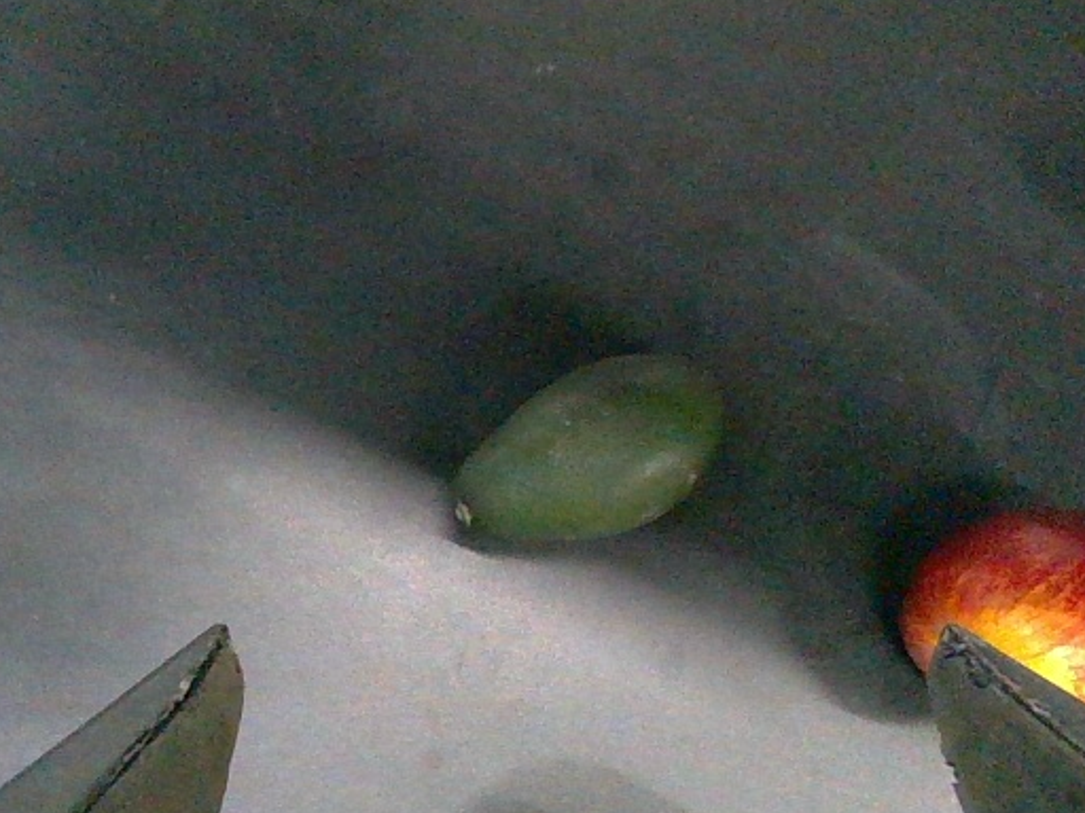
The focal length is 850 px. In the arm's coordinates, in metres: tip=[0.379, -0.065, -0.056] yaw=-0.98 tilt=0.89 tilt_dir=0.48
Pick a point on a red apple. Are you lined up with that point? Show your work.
Red apple: pixel (1037, 610)
Spot straight below the gripper: (436, 726)
Offset right in the image ~ 0.183 m
Offset up in the image ~ 0.036 m
Image right, in the arm's axes = (cos(yaw), sin(yaw)) = (cos(-0.98), sin(-0.98)) = (0.557, -0.830)
Image up, in the arm's axes = (-sin(yaw), cos(yaw)) = (0.830, 0.557)
Move = offset right * image right + offset up * image up = 0.183 * (0.557, -0.830) + 0.036 * (0.830, 0.557) = (0.132, -0.132) m
Goal = tip + move = (0.379, -0.065) + (0.132, -0.132) = (0.511, -0.197) m
Distance to move = sqrt(0.132**2 + (-0.132)**2) = 0.187 m
Lined up (within 0.02 m)? 0.187 >= 0.02, so no
